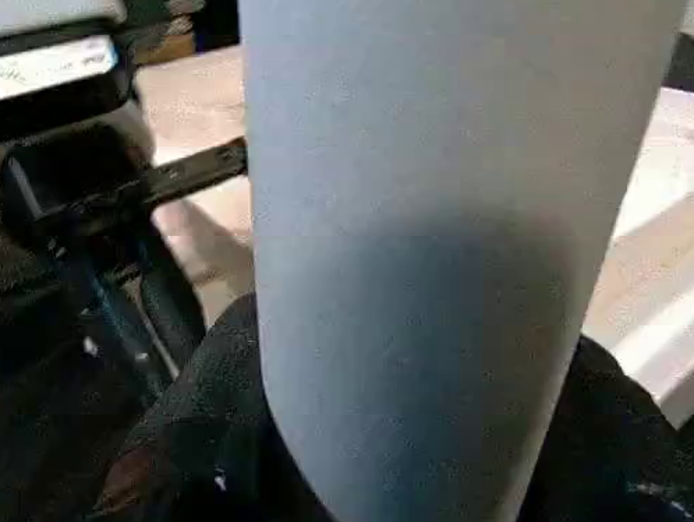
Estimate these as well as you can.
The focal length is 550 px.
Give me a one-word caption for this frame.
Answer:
Closeup
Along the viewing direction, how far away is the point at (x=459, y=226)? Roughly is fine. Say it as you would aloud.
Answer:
two inches
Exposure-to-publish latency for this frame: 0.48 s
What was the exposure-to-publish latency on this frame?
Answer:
The exposure-to-publish latency was 0.48 s.
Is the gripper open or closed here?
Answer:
Can't tell from this view
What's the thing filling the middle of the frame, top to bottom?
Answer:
A smooth pale grey, rounded-end object
